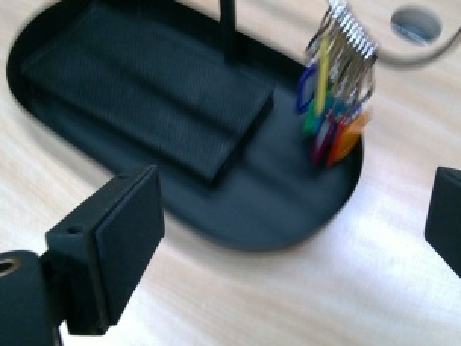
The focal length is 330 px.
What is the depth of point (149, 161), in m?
0.25
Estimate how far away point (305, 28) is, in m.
0.32
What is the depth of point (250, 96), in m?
0.28
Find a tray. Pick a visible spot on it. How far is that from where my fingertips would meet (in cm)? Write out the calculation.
Where the fingertips would meet: pixel (292, 190), depth ≈ 11.2 cm
Tray: pixel (279, 195), depth ≈ 24.6 cm
Ahead = object depth − fingertip depth = 24.6 − 11.2 = 13.4 cm
Right of the fingertips ≈ 0.1 cm
Down from the fingertips ≈ 1.1 cm
Straight-line distance = √(ahead² + right² + down²) = √(13.4² + 0.1² + 1.1²) = 13.4 cm
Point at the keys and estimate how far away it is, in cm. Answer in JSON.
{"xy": [335, 103], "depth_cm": 21.8}
